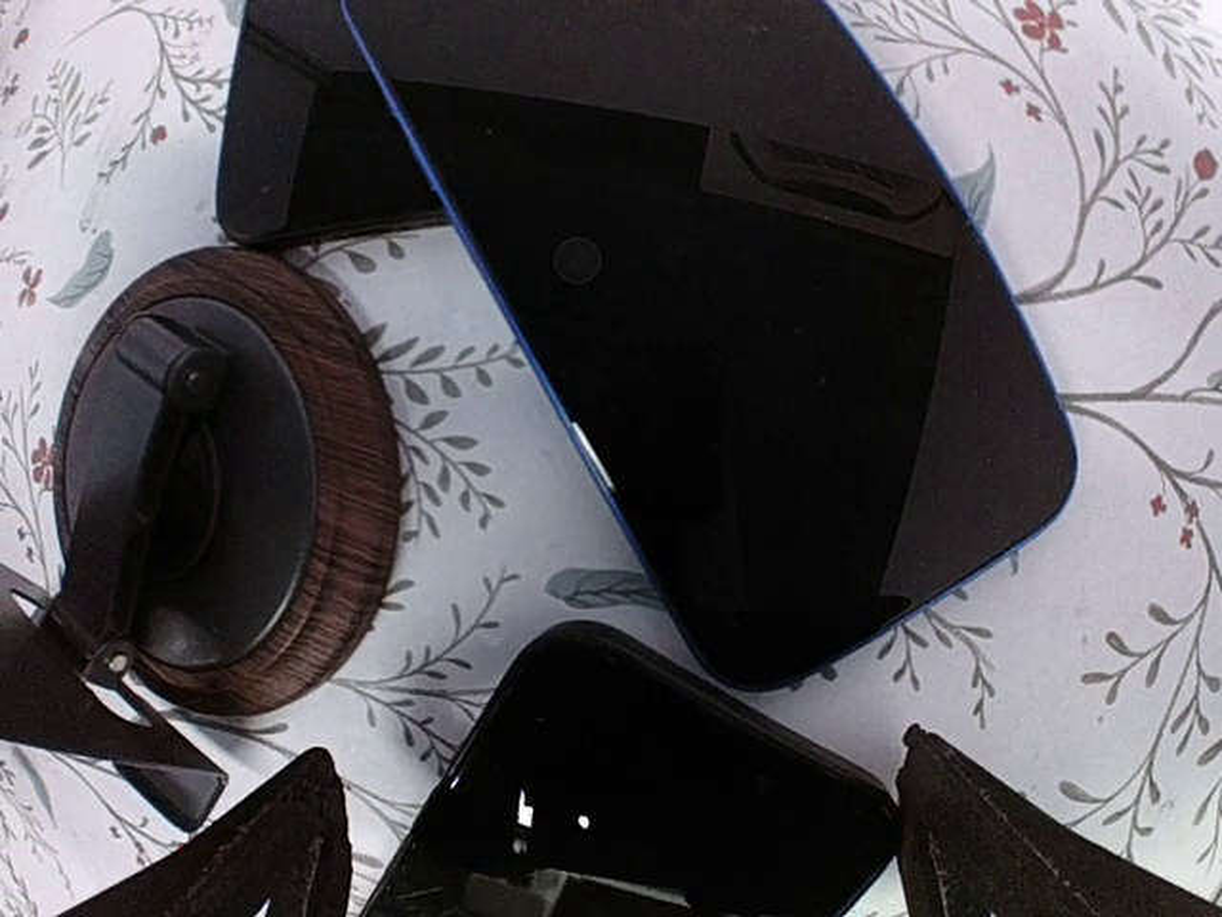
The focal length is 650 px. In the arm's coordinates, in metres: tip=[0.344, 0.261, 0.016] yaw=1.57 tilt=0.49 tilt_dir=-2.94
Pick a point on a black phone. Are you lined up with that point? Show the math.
Black phone: at (613, 788)
Where the gripper would land: (621, 788)
Offset right in the picture ≈ -0.001 m
Offset up in the picture ≈ 0.001 m
Picture right, in the arm's axes = (cos(yaw), sin(yaw)) = (cos(1.57), sin(1.57)) = (0.001, 1.000)
Picture up, in the arm's axes = (-sin(yaw), cos(yaw)) = (-1.000, 0.001)
Move = offset right * picture right + offset up * picture up = -0.001 * (0.001, 1.000) + 0.001 * (-1.000, 0.001) = (-0.001, -0.001) m
Goal = tip + move = (0.344, 0.261) + (-0.001, -0.001) = (0.343, 0.260) m
Distance to move = sqrt((-0.001)^2 + (-0.001)^2) = 0.001 m
Lined up (within 0.02 m)? 0.001 < 0.02, so yes
